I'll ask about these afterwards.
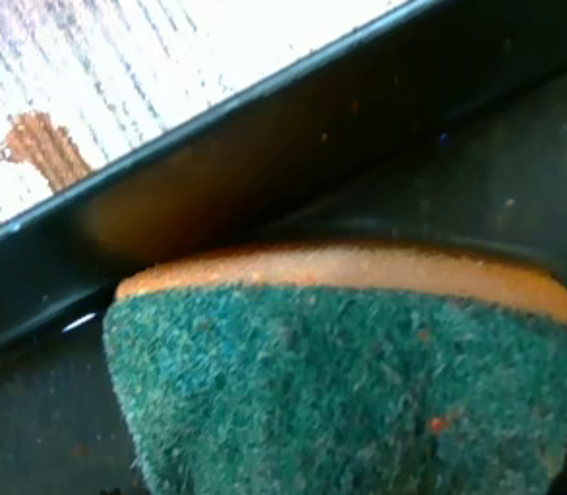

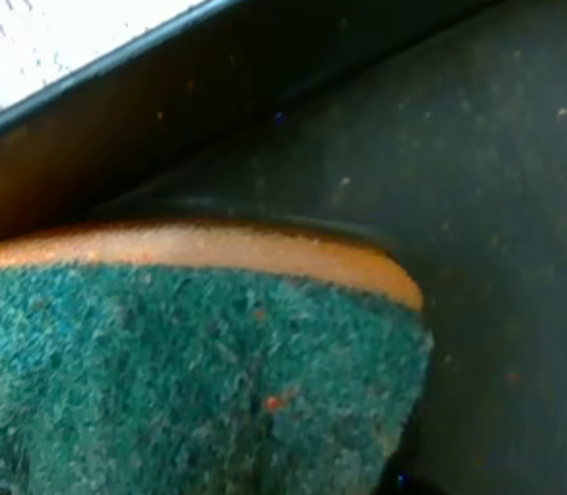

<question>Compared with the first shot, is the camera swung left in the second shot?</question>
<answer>no</answer>
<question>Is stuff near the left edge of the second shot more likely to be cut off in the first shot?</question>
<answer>no</answer>
